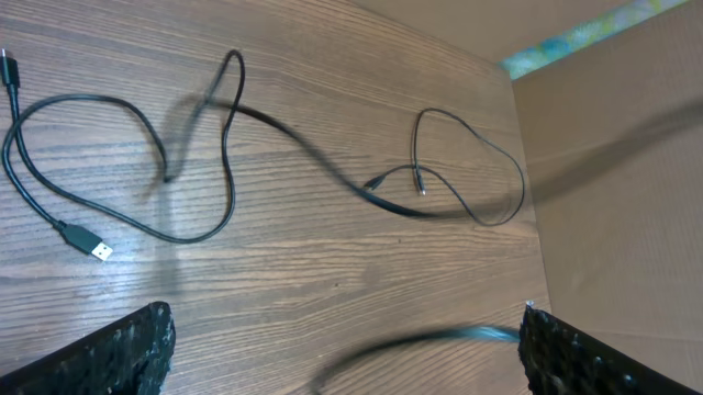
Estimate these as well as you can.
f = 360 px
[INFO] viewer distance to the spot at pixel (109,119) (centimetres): 34.1
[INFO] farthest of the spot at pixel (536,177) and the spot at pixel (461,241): spot at pixel (536,177)
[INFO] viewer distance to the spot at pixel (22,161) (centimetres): 29.6
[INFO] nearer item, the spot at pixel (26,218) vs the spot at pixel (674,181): spot at pixel (26,218)
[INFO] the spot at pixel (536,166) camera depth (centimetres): 84.2
